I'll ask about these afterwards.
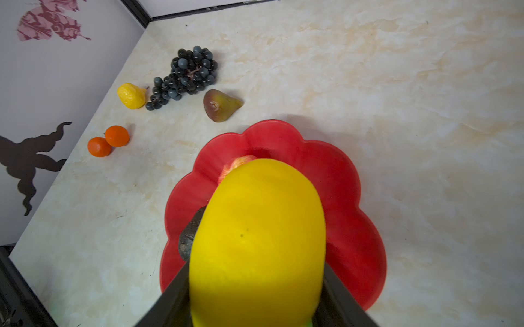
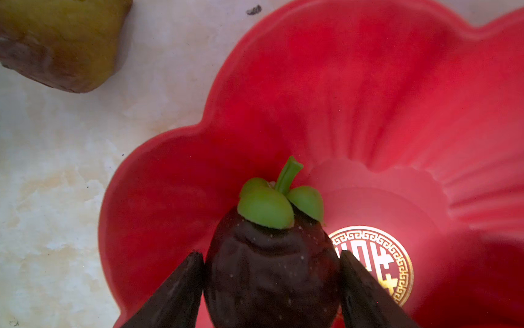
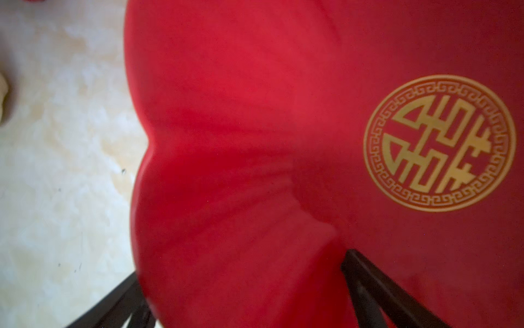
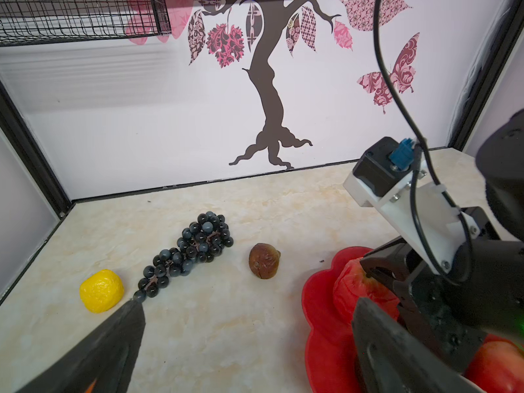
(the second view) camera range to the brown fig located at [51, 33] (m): 0.084
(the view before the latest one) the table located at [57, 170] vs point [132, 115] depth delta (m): 0.020
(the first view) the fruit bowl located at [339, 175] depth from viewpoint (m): 0.202
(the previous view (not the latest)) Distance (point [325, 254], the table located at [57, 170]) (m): 0.207
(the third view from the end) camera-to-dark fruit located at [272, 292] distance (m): 0.075
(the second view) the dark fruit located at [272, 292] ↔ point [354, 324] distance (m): 0.037
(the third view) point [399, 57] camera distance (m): 0.088
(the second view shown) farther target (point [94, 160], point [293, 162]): point [94, 160]
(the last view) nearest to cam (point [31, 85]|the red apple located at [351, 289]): red apple located at [351, 289]
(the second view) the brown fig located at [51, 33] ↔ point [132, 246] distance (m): 0.090
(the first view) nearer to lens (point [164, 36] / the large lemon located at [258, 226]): large lemon located at [258, 226]
